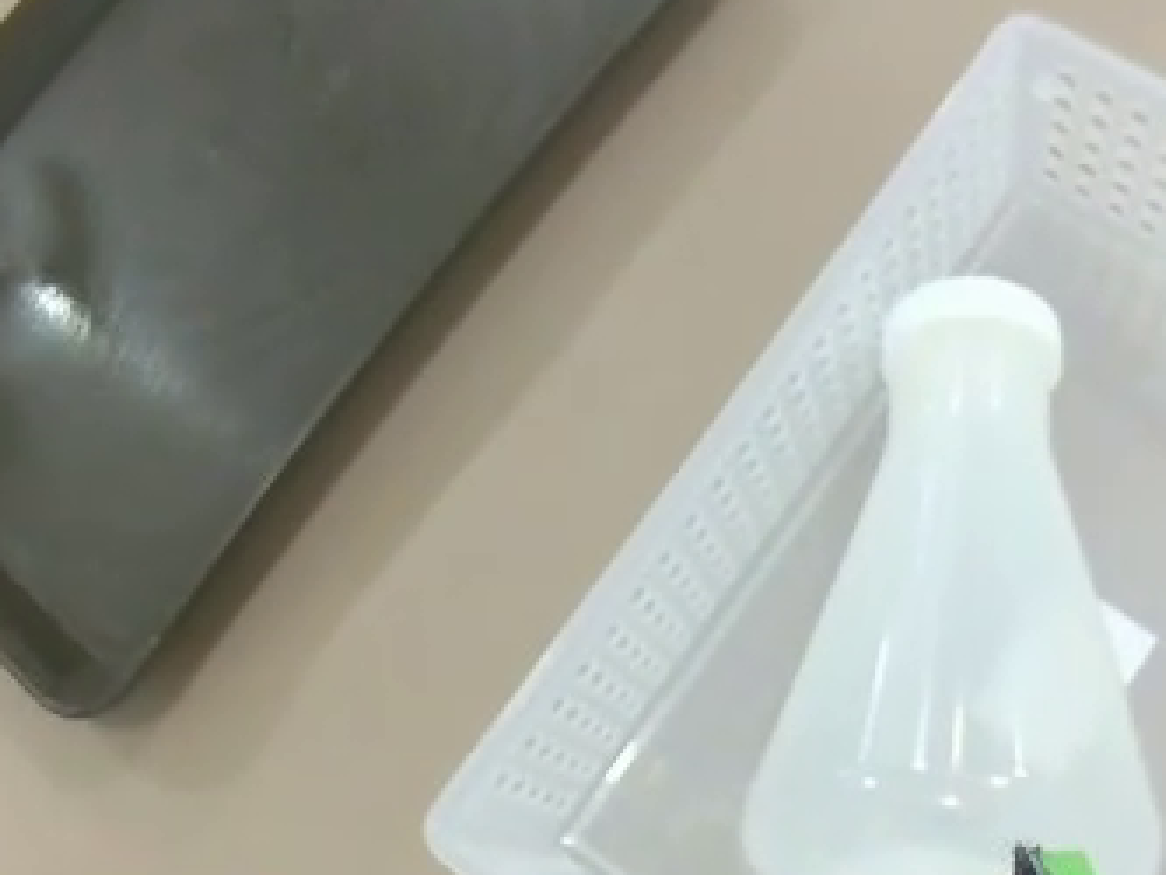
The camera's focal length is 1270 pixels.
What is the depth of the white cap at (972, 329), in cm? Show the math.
Actual span ≈ 4.9 cm
Opposite edges: (887, 326), (1062, 334)
Span in the image = sqrt((1062 - 887)^2 + (334 - 326)^2) = 175 px
Depth = focal length * actual span / span in the image = 1270 * 4.9 / 175 = 35.6 cm
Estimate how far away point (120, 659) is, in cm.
42.2
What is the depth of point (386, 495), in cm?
41.9
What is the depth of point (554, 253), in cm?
42.6
